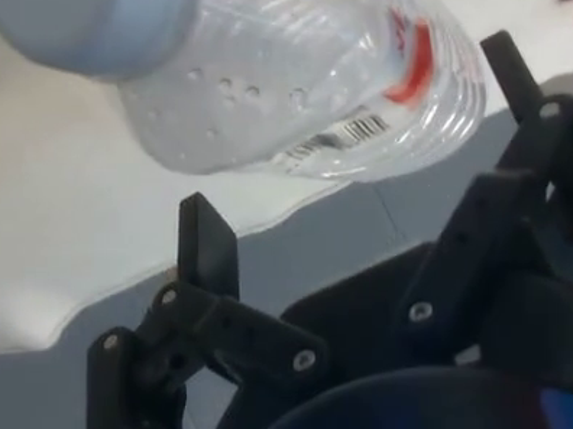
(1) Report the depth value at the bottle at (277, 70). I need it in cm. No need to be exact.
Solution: about 18 centimetres
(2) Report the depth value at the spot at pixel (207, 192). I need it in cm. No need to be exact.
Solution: about 50 centimetres
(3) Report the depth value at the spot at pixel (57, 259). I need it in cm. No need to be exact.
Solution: about 50 centimetres
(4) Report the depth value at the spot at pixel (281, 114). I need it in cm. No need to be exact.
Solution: about 19 centimetres
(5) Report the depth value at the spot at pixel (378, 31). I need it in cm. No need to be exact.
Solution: about 20 centimetres
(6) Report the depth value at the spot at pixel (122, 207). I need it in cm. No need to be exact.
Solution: about 45 centimetres
